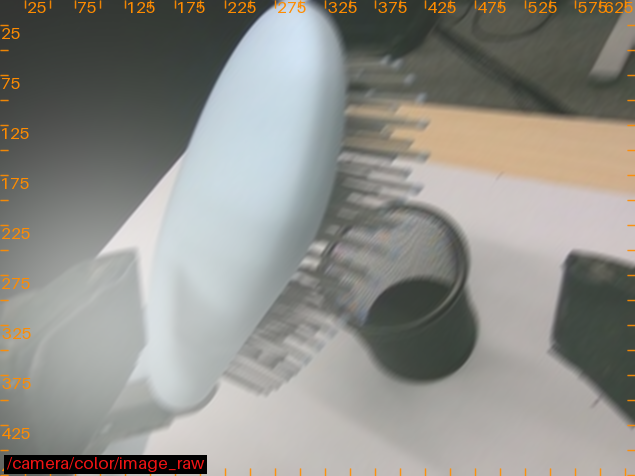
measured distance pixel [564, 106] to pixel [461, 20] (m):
0.61
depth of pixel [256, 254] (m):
0.09
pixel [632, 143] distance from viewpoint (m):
0.38
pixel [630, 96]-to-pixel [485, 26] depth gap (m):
0.38
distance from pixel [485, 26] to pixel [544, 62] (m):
0.31
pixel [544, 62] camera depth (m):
1.34
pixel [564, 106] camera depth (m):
1.22
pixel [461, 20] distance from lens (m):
1.61
